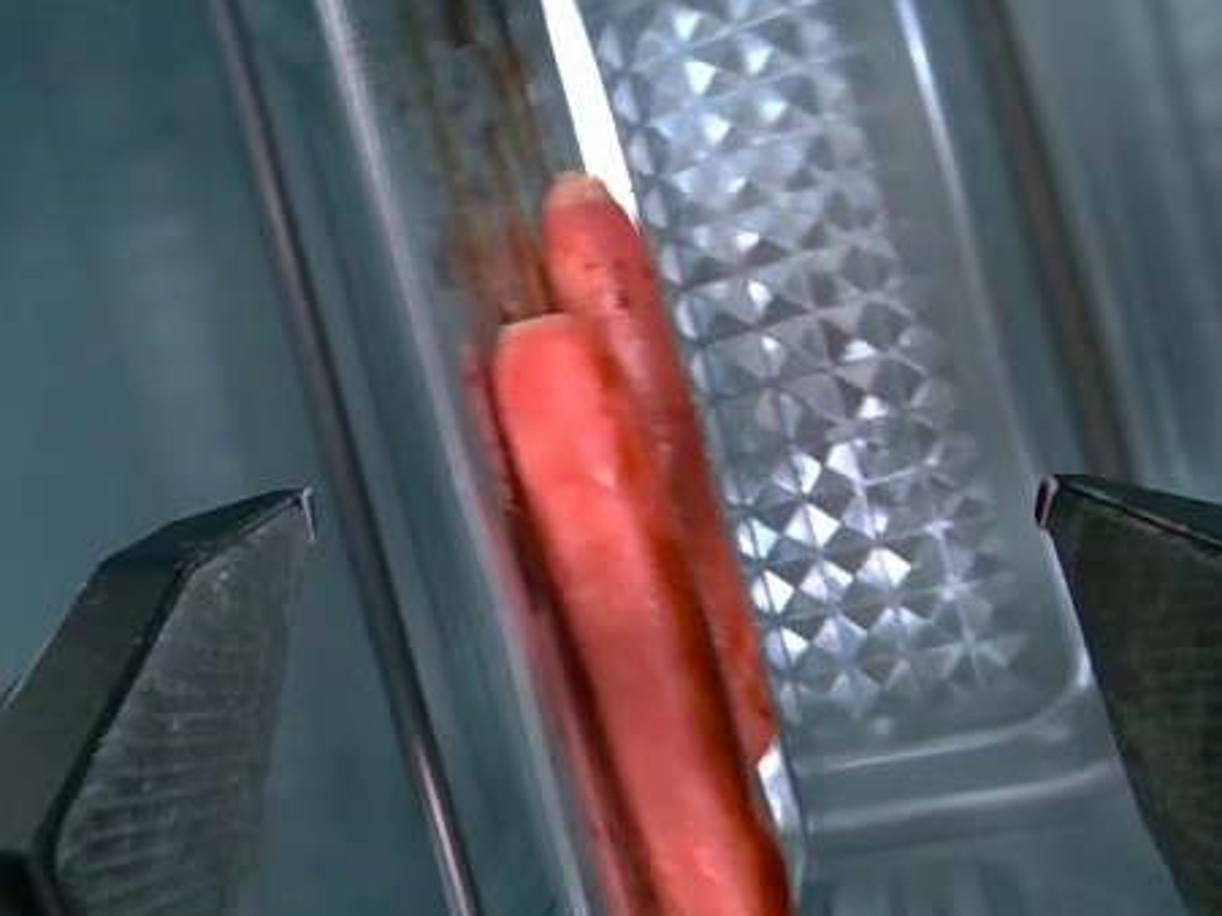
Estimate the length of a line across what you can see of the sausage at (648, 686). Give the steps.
Physical span ≈ 1.9 cm
Opposite edges: (593, 705), (717, 664)
Span in pixels = sqrt((717 - 593)^2 + (705 - 664)^2) = 131 px
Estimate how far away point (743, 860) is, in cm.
15.0
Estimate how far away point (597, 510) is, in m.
0.137
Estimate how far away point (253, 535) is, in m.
0.085
